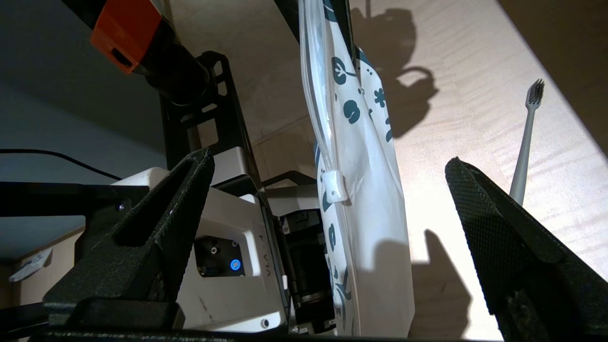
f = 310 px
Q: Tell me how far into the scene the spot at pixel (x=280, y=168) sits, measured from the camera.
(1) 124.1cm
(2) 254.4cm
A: (1) 124.1cm
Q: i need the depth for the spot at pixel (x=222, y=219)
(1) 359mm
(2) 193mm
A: (1) 359mm
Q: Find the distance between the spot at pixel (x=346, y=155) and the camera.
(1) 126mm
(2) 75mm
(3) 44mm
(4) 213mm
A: (1) 126mm
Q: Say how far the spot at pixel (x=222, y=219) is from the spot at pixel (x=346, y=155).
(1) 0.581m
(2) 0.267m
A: (2) 0.267m
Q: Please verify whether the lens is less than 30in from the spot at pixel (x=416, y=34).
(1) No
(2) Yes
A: (2) Yes
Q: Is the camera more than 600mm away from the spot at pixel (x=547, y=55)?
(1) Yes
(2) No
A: (2) No
